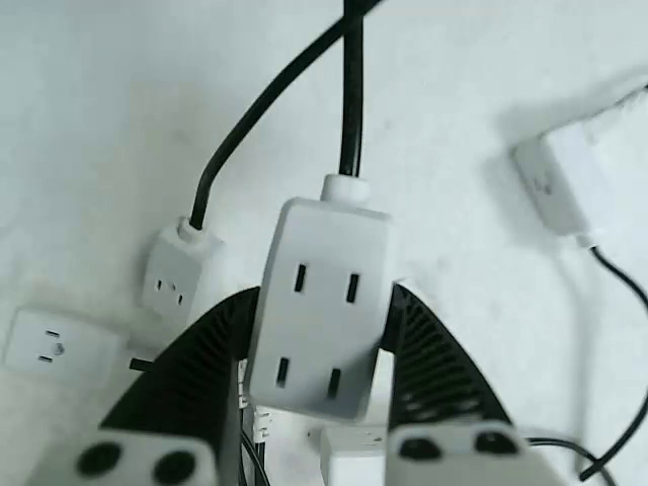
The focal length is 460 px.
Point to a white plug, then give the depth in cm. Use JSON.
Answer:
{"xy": [554, 181], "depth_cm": 21.2}

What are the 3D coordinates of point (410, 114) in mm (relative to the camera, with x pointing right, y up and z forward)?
(39, 66, 234)

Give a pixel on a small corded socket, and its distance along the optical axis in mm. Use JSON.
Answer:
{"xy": [178, 274], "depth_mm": 214}

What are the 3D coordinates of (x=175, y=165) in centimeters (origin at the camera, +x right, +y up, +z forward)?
(-8.2, 4.0, 23.5)

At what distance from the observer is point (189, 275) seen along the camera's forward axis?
0.700ft

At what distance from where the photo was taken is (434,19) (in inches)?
9.22

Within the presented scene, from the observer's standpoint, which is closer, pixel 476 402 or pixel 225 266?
pixel 476 402

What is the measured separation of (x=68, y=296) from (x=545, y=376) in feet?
0.804

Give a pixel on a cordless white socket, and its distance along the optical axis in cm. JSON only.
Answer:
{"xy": [45, 343], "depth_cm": 21.3}

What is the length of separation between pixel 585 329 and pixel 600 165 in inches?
3.23

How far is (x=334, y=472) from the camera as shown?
0.655 ft

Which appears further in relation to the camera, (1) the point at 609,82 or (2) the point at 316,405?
(1) the point at 609,82

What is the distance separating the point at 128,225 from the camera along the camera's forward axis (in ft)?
0.769

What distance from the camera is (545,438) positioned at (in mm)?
228

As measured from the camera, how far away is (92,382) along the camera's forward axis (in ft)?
0.700

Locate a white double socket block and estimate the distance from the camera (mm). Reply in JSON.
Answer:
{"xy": [319, 303], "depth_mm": 115}

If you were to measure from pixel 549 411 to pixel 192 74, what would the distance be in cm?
24.9

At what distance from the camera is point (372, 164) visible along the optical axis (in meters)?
0.234

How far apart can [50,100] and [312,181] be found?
0.141 m

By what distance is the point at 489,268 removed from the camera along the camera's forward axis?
233 mm

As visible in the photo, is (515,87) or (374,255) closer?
(374,255)
